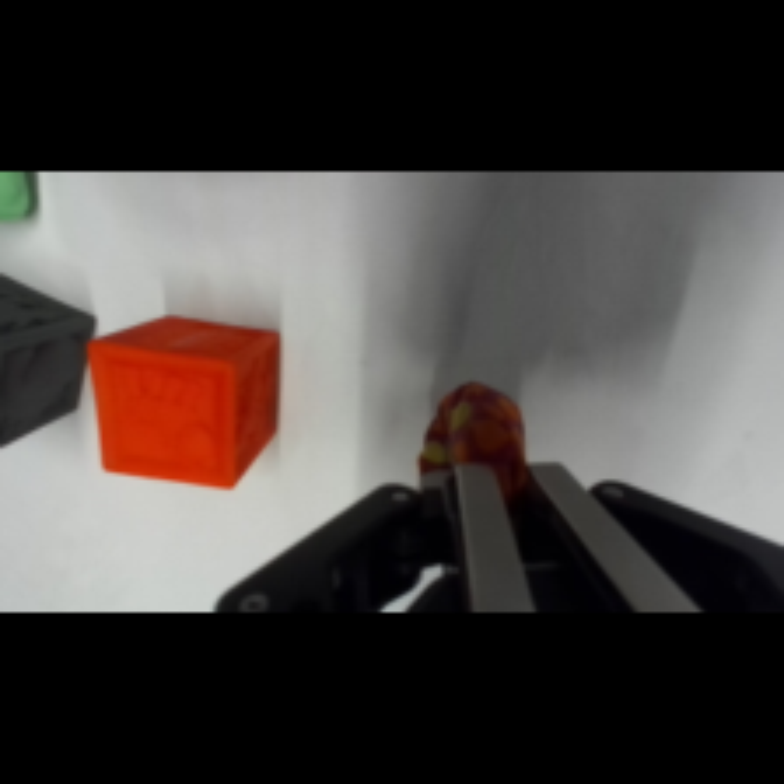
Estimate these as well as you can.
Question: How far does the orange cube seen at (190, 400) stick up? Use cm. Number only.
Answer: 4.9

